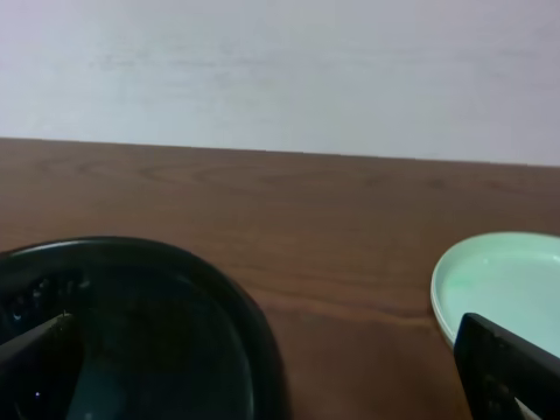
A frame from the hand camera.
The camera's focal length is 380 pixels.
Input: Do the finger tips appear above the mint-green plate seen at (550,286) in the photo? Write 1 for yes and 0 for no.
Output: 0.
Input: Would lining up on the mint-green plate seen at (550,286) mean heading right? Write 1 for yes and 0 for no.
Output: 1
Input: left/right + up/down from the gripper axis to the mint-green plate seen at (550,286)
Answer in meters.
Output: Right: 0.245 meters, then down: 0.123 meters.
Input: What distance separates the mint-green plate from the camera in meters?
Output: 0.321 meters.
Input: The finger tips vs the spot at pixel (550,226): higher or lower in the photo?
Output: Lower.
